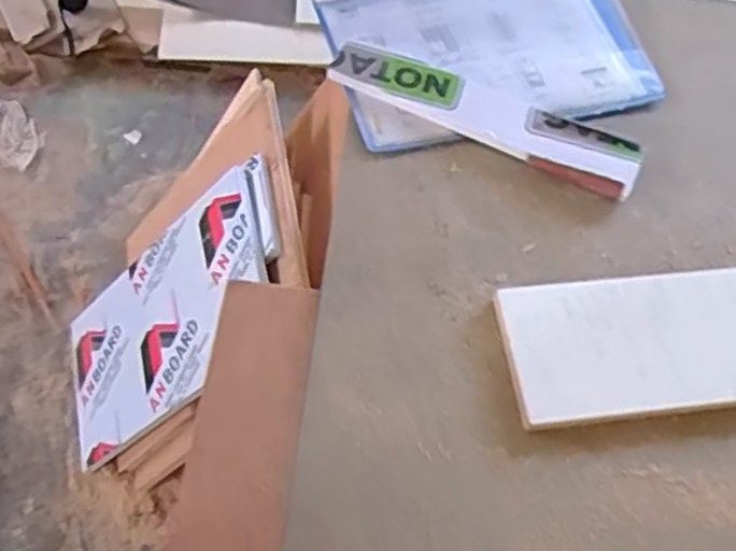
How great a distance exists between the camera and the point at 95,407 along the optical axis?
1.403 meters

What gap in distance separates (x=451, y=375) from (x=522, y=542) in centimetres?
15.2

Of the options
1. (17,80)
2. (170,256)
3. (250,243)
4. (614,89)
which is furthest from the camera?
(17,80)

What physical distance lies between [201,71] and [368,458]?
4.634 ft

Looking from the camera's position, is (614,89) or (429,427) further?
(614,89)

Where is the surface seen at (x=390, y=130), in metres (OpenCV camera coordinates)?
(0.023, -0.152, 0.827)

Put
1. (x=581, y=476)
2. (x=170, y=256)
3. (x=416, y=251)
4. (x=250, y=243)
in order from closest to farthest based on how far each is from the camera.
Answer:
(x=581, y=476), (x=416, y=251), (x=250, y=243), (x=170, y=256)

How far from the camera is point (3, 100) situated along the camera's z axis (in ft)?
5.786

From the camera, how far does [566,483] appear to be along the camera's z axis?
66.7cm

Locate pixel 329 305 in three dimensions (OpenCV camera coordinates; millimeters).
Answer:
(-35, 27, 716)

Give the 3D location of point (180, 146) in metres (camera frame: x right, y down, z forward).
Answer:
(-0.431, -0.295, 1.806)

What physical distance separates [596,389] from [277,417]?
28.3 cm

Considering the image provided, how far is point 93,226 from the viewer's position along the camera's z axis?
1691 millimetres

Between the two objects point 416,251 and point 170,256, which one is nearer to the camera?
point 416,251

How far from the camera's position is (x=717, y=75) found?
0.886 m

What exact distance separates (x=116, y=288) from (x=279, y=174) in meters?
0.423

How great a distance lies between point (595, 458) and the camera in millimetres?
678

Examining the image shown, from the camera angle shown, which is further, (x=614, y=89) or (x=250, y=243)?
(x=250, y=243)

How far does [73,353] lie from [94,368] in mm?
96

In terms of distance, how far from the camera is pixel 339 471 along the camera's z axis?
0.657 meters

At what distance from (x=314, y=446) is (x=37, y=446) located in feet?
3.100

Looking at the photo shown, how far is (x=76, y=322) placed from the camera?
1.521 m

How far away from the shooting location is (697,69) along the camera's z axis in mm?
893
